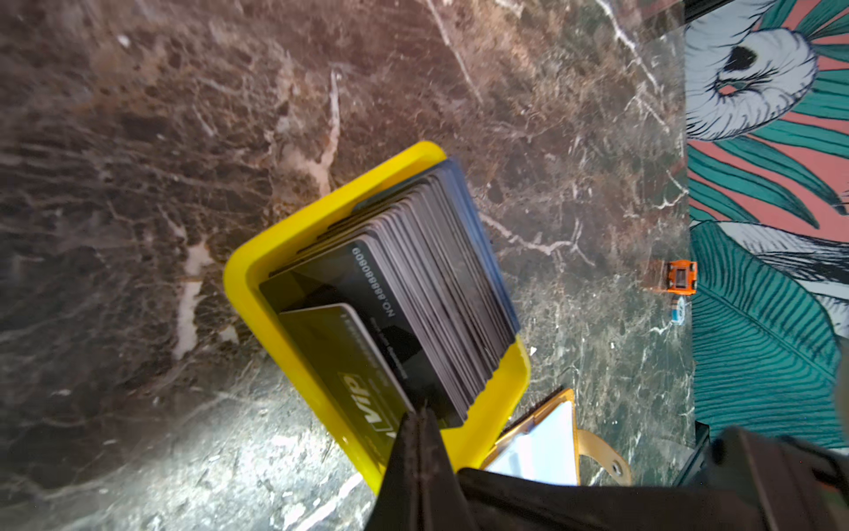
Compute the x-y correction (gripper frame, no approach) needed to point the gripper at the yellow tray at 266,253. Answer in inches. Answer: Left by 1.7in and up by 1.9in.
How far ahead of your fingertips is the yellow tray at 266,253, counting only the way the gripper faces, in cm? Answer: 1.9cm.
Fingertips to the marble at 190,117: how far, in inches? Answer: 5.1in.
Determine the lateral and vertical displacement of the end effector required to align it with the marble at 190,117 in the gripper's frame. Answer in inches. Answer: Left by 3.2in and up by 3.2in.
